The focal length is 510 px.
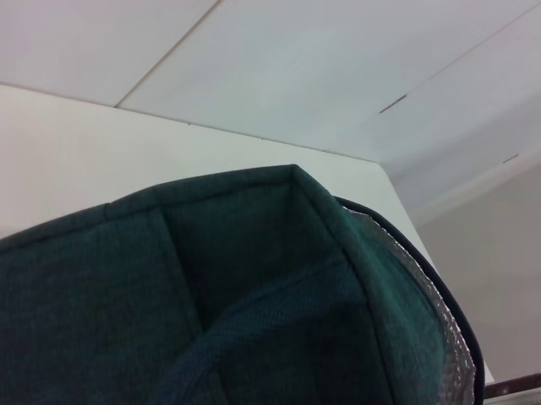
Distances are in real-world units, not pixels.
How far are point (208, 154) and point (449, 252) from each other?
46.24 inches

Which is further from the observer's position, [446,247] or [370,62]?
[446,247]

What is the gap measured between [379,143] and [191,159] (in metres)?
0.399

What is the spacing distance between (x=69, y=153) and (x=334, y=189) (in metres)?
0.420

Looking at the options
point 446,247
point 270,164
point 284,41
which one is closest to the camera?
point 284,41

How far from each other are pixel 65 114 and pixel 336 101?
12.82 inches

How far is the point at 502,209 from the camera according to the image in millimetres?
1456

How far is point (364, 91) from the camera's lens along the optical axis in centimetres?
63.0

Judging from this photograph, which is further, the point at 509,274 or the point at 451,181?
the point at 509,274

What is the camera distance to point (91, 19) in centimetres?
37.1

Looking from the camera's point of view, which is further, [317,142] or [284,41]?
[317,142]

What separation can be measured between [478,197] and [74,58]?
1329 millimetres

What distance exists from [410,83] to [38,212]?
0.475 m

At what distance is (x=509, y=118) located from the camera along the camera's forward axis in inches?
36.72

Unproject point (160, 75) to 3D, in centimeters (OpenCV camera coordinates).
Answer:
(-9.3, -11.5, 45.9)

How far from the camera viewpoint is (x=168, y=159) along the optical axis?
0.502 metres

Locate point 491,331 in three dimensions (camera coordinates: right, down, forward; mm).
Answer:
(644, 360, 1480)

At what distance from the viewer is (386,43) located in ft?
1.774

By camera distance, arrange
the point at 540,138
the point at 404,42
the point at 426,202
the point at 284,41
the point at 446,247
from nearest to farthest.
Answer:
1. the point at 284,41
2. the point at 404,42
3. the point at 540,138
4. the point at 426,202
5. the point at 446,247

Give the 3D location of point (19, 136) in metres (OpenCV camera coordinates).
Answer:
(-0.183, -0.051, 0.388)

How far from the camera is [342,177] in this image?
2.578 feet

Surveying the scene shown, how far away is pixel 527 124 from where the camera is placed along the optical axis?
39.60 inches

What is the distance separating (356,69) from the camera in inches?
22.55
